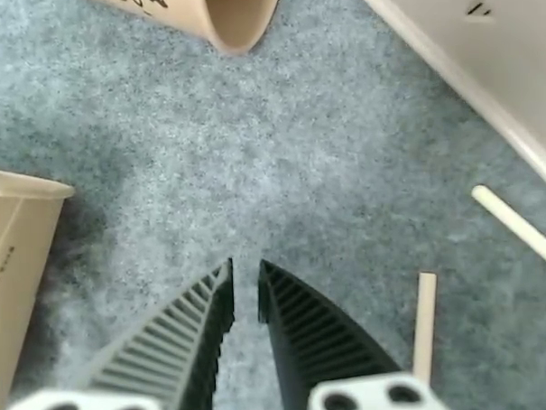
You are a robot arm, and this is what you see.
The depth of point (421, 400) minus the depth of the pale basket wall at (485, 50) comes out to -82 mm.
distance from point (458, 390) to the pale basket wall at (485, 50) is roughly 125 mm
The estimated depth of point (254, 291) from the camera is 153 mm.
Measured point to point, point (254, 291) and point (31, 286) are 75 mm apart.
